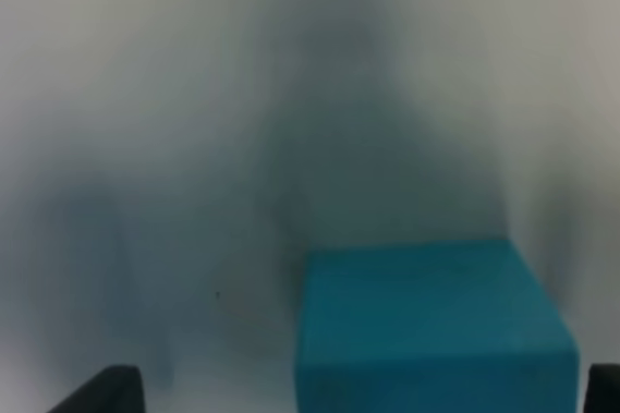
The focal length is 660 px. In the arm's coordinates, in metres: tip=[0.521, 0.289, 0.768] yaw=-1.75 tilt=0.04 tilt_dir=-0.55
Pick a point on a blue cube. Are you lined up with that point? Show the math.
Blue cube: pixel (437, 364)
Where the gripper would land: (372, 387)
Offset right in the picture ≈ 0.009 m
Offset up in the picture ≈ 0.018 m
Picture right, in the arm's axes = (cos(yaw), sin(yaw)) = (cos(-1.75), sin(-1.75)) = (-0.178, -0.984)
Picture up, in the arm's axes = (-sin(yaw), cos(yaw)) = (0.984, -0.178)
Move = offset right × picture right + offset up × picture up = 0.009 × (-0.178, -0.984) + 0.018 × (0.984, -0.178) = (0.016, -0.012) m
New position = tip + move = (0.521, 0.289) + (0.016, -0.012) = (0.537, 0.277) m
Distance to move = √(0.016² + (-0.012)²) = 0.02000 m
Lined up (within 0.02 m)? 0.02000 ≥ 0.02, so no
